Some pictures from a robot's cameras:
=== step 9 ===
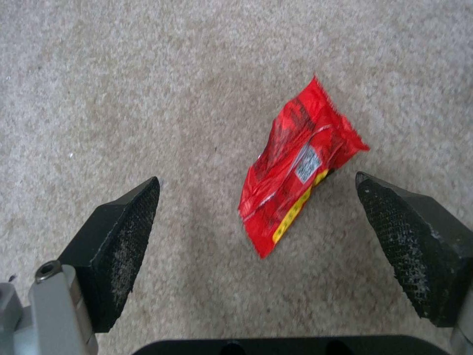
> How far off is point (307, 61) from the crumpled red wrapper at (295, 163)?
around 6.5 centimetres
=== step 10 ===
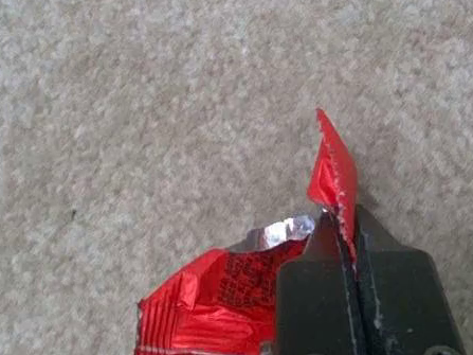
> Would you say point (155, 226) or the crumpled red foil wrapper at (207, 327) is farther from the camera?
point (155, 226)
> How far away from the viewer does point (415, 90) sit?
around 14.5 centimetres
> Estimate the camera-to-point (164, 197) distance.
around 15.5 centimetres
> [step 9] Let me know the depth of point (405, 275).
around 9.0 centimetres
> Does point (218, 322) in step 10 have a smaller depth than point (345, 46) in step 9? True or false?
true
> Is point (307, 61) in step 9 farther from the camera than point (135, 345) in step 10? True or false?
true
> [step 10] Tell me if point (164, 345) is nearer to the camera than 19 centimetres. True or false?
true
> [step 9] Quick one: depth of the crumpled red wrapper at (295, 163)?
around 13.5 centimetres
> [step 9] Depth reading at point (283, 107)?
around 15.6 centimetres
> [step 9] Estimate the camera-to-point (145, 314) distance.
around 13.7 centimetres
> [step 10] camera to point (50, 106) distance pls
around 18.2 centimetres
